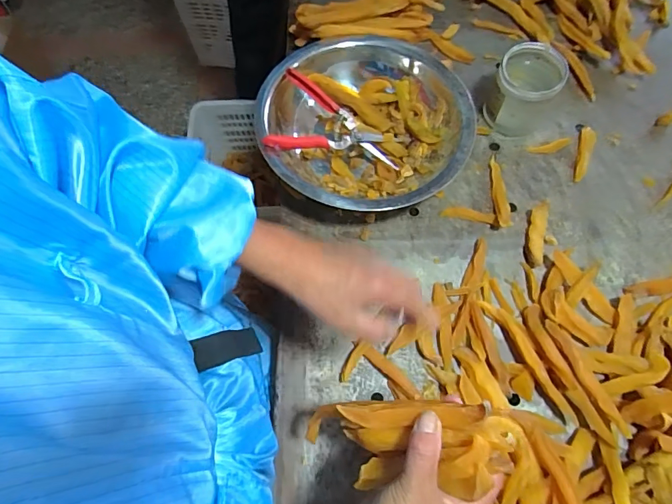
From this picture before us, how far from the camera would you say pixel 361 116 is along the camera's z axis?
0.639m

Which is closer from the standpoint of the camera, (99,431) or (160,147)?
(99,431)

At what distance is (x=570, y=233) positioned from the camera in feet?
1.908

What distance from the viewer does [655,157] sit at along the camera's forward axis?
2.045 ft

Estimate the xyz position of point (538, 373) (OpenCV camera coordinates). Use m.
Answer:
(0.228, 0.137, 0.504)

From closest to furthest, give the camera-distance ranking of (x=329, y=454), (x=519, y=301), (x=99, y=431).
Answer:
(x=99, y=431) → (x=329, y=454) → (x=519, y=301)

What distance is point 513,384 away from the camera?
0.517 metres

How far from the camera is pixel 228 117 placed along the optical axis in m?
1.284

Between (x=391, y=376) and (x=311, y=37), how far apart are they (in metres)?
0.508

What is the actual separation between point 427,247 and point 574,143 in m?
0.267

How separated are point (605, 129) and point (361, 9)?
0.392m

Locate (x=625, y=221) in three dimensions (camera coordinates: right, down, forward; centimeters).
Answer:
(38.0, -4.1, 58.8)

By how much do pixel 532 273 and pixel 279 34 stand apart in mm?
774

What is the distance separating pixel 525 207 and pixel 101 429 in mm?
557

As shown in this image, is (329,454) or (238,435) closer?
(238,435)

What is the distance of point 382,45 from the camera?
634mm

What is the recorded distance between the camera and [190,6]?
1439mm

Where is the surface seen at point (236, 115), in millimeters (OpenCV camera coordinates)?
(-285, -391, 1276)

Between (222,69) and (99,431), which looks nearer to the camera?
(99,431)

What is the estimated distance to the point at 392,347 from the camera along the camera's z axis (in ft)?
1.741

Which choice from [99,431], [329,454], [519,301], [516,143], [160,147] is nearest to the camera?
[99,431]

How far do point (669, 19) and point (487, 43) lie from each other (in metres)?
0.296

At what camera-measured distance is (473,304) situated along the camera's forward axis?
536mm
